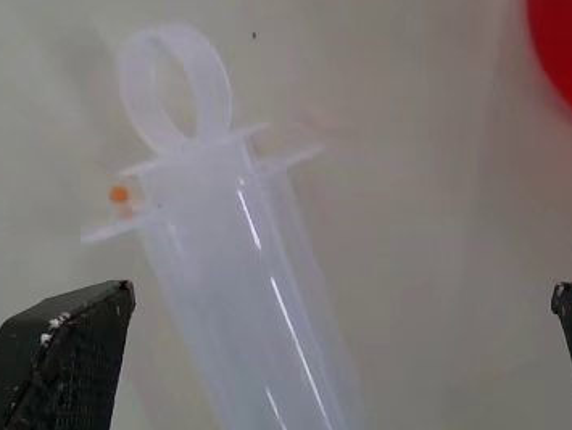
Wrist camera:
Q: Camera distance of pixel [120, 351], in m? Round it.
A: ~0.10 metres.
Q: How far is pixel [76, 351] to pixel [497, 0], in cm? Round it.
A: ~17 centimetres.
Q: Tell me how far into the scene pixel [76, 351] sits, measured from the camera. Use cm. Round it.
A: ~8 centimetres.
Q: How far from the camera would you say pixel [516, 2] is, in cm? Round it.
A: ~20 centimetres.
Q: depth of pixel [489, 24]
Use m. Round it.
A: ~0.20 metres.
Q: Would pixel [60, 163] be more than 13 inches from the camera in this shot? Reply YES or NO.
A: NO.
